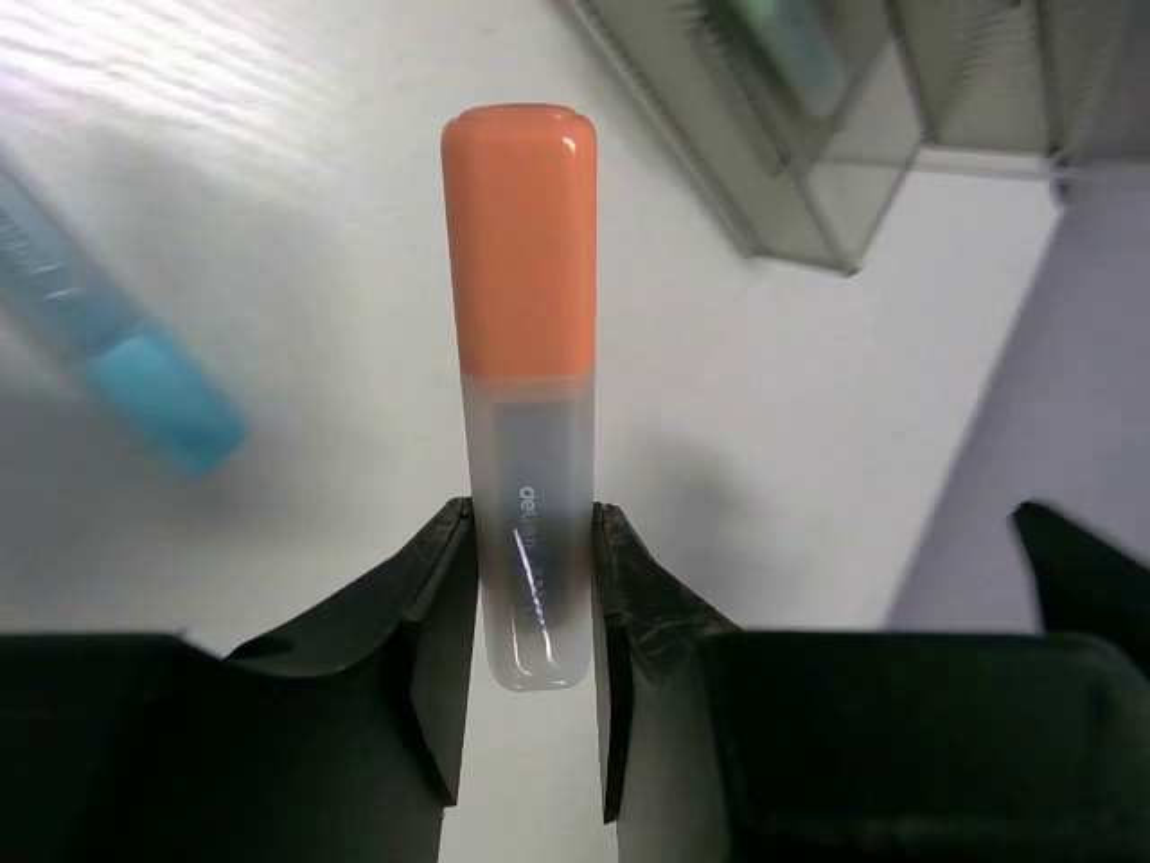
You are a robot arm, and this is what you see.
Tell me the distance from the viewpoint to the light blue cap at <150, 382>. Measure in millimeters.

181 mm.

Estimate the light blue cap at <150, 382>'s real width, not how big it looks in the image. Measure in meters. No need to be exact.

0.02 m or so.

